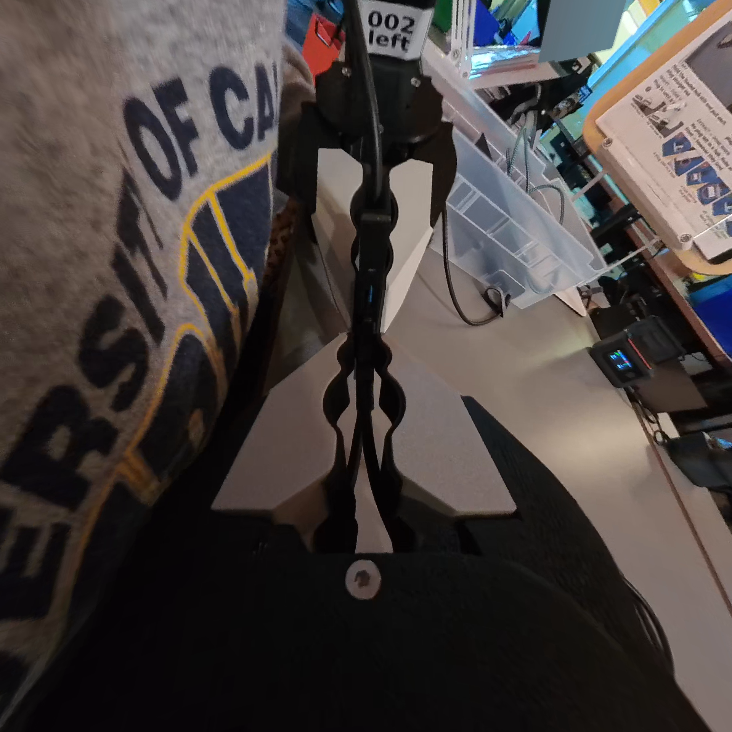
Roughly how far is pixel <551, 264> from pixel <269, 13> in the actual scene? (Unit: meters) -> approximately 0.357m
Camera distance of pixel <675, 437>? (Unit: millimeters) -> approximately 555mm
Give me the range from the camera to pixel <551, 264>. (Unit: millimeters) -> approximately 359mm
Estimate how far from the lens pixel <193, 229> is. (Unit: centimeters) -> approximately 8.7cm
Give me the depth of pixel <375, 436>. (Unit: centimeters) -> approximately 19.8cm
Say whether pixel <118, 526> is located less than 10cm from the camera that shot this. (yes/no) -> yes
